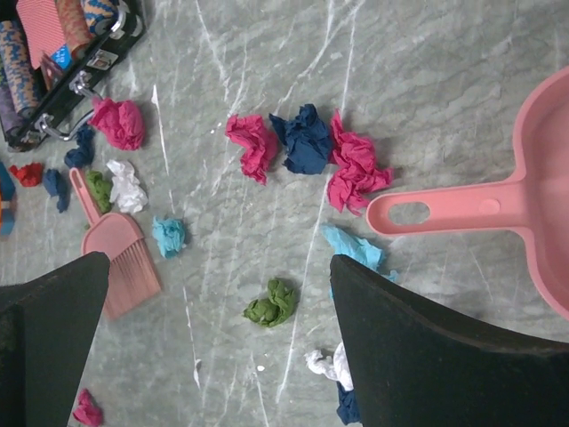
<question>What is the remaining forward travel for the fingers to reach the pink dustpan at (542,204) in centimeters?</question>
<answer>Approximately 6 cm.</answer>
<question>Lateral shift needed to align the end effector with the pink dustpan at (542,204) in centimeters?</question>
<answer>18 cm right.</answer>
<question>whats the distance gripper tips -> the handle at (483,206)
Report lengths in centimeters.</question>
<answer>Approximately 16 cm.</answer>
